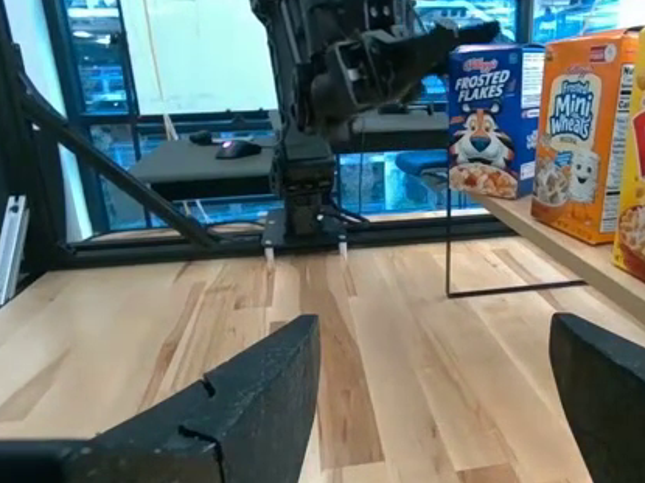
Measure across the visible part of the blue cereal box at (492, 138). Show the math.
True size ≈ 12.3 cm
Edges: (490, 194), (497, 45)
Size in the image = √((497 − 490)² + (194 − 45)²) = 149 px
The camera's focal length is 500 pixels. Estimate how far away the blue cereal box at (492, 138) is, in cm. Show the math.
Distance = focal length × true size / size in the image = 500 × 12.3 / 149 = 41.3 cm
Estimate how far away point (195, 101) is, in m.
3.109
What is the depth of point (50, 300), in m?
0.607
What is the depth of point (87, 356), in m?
0.485
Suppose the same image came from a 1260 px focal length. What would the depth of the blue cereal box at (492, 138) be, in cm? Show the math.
Distance = focal length × true size / size in the image = 1260 × 12.3 / 149 = 104.0 cm
